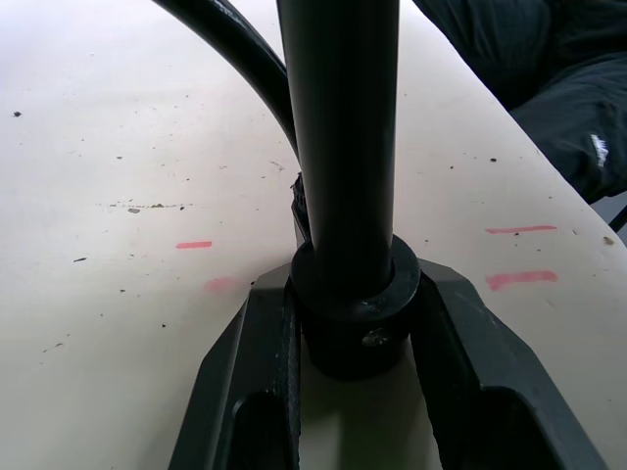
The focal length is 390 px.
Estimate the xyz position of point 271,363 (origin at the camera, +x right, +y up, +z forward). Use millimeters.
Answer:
(-6, -20, 61)

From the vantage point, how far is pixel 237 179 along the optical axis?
5.79 inches

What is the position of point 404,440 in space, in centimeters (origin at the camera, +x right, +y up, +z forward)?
(2.0, -4.4, 8.2)

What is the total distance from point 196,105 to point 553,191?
16.0 cm

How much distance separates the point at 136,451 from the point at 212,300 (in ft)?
0.132

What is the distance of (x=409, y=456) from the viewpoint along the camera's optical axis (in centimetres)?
8.0

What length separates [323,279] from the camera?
0.078m

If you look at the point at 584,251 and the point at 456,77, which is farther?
the point at 456,77

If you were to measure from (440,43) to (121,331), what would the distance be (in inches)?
9.57

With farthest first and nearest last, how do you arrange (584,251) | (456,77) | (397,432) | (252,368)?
1. (456,77)
2. (584,251)
3. (397,432)
4. (252,368)

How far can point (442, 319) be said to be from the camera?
2.68 inches

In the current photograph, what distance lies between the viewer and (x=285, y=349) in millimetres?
63

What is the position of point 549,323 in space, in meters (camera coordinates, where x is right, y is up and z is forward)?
(0.063, -0.024, 0.101)

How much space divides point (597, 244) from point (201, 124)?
0.161m

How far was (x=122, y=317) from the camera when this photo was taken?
0.105 meters

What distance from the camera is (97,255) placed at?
4.77 inches

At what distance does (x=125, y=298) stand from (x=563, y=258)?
131mm

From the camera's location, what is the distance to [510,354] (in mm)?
61

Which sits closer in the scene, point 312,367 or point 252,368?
point 252,368

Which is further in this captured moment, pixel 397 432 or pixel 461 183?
pixel 461 183

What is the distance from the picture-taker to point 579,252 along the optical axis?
0.389 ft

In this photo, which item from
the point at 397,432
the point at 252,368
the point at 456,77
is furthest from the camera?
the point at 456,77
